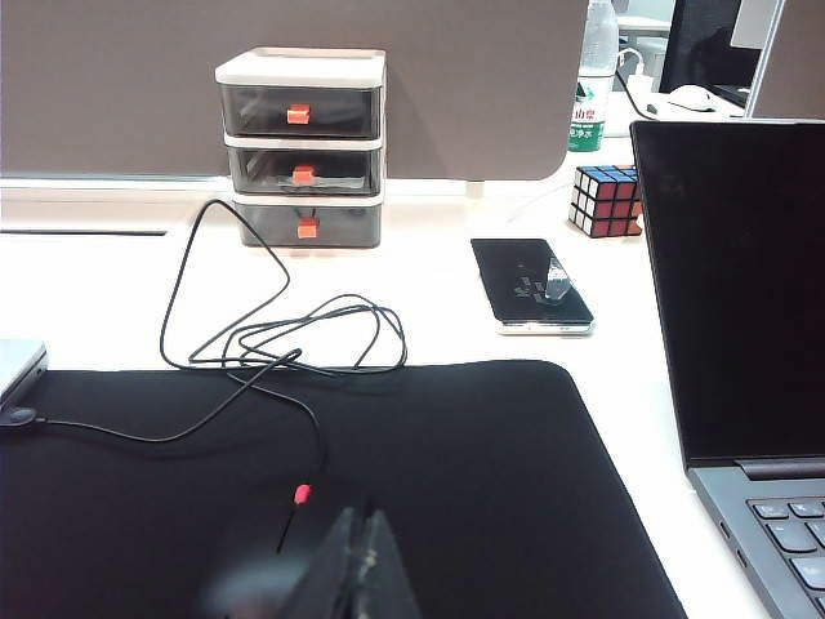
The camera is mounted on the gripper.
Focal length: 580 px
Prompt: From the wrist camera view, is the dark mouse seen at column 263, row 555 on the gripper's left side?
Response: yes

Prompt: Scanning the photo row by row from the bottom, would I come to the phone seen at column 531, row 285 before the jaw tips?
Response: no

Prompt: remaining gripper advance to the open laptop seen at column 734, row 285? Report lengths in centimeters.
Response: about 22.2 centimeters

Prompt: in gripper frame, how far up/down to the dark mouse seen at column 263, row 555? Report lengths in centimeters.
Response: down by 14.3 centimeters

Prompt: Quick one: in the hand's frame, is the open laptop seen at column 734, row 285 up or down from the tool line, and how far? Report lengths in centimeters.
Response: down by 7.6 centimeters

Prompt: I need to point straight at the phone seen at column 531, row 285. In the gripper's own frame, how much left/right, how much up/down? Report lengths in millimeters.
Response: right by 93 millimeters and down by 153 millimeters

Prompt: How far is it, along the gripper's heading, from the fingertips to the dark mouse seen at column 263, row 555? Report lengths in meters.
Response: about 0.098 meters

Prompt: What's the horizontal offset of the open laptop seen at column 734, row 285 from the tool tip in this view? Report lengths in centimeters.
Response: right by 17.6 centimeters

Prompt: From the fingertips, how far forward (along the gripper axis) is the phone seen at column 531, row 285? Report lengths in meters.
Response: about 0.357 meters

